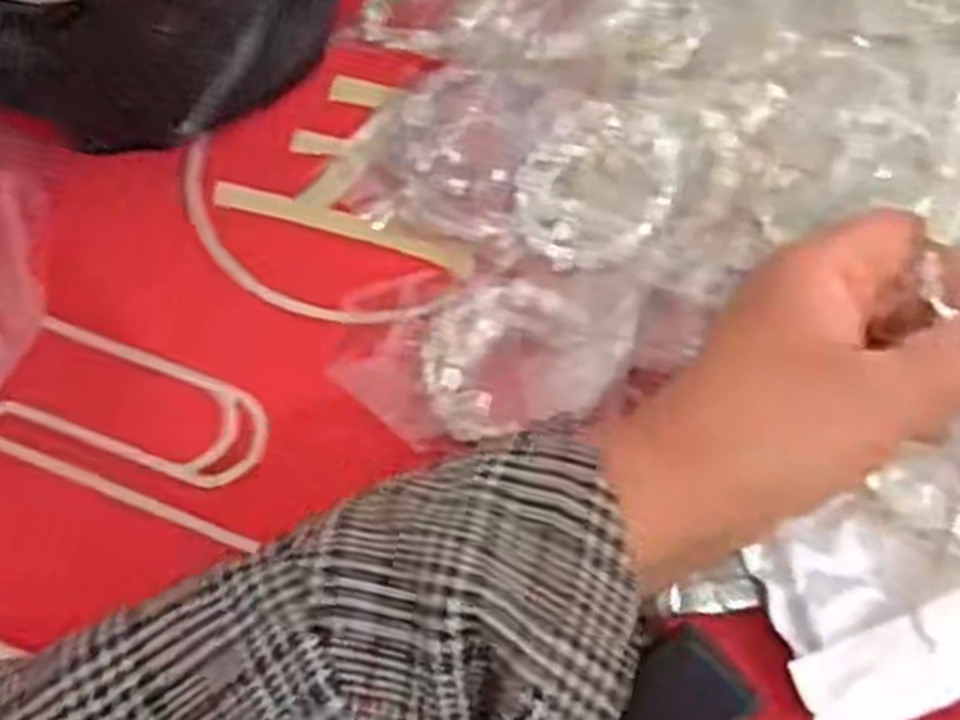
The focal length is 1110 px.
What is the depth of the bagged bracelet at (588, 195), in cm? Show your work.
Edge pixels: (513, 184), (682, 184)
Real span ≈ 6.0 cm
Apparent span = 682 − 513 = 169 px
Distance from the camera = focal length × real span / apparent span = 1110 × 6.0 / 169 = 39.4 cm
